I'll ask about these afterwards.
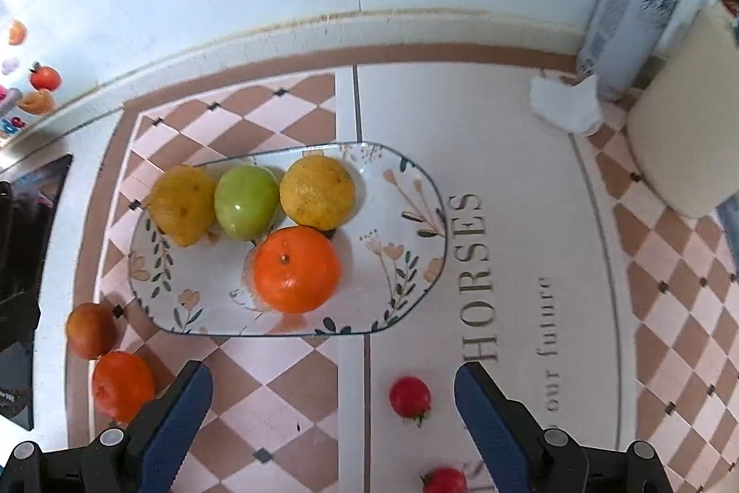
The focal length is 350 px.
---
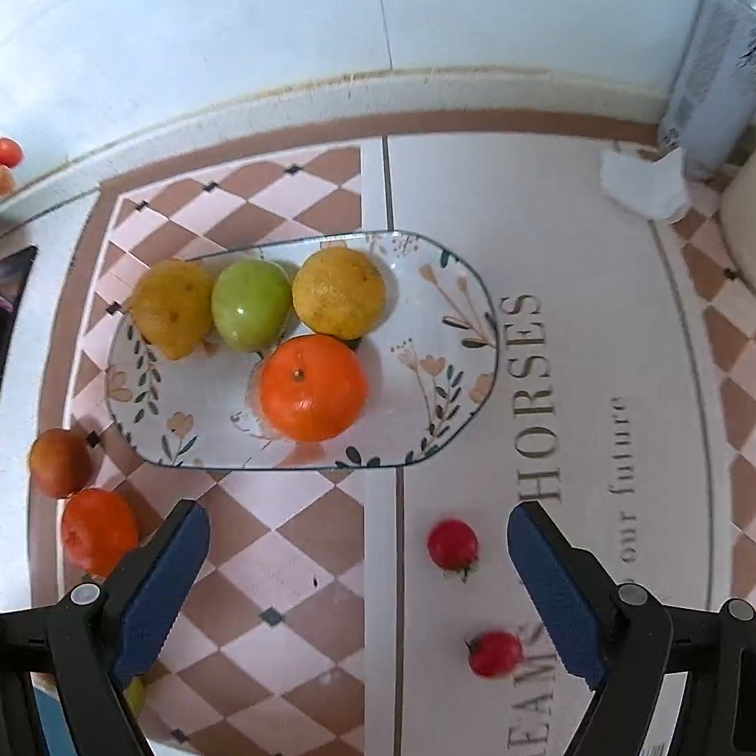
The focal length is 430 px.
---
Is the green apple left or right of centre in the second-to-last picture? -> left
